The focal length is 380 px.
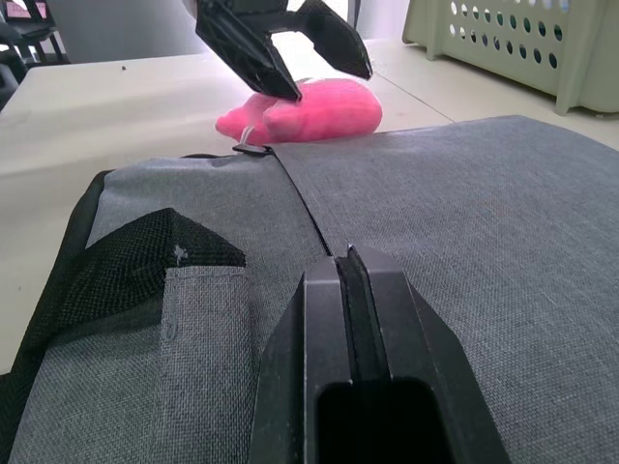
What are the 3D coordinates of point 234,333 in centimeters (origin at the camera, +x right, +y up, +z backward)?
(-1.8, -2.5, -9.1)

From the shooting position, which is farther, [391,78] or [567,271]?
[391,78]

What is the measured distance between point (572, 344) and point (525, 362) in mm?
16

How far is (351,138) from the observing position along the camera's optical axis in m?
0.23

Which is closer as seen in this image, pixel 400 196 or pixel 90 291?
pixel 90 291

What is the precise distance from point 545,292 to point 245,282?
8.8 cm

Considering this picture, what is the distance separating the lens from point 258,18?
214 millimetres

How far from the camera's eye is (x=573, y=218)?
147 millimetres

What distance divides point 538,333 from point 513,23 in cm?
40.2

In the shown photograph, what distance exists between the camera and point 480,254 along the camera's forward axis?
0.407 feet

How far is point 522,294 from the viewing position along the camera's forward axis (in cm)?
10.9

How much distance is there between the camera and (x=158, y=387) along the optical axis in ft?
0.27

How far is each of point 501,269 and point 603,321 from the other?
0.03m

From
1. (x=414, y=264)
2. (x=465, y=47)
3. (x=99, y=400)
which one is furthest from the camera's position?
(x=465, y=47)

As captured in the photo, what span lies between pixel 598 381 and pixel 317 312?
7.3 cm

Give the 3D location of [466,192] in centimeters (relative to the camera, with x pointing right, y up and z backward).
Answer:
(6.5, 1.5, -15.7)

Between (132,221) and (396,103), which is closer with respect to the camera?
(132,221)

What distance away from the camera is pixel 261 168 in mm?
177

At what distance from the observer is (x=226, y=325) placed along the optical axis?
0.09 metres

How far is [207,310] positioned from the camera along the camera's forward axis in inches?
3.74

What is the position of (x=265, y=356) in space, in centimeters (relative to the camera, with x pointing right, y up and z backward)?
(-0.8, -2.3, -6.7)

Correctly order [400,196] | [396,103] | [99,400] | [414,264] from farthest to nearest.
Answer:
1. [396,103]
2. [400,196]
3. [414,264]
4. [99,400]

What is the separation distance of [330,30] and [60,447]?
0.758ft
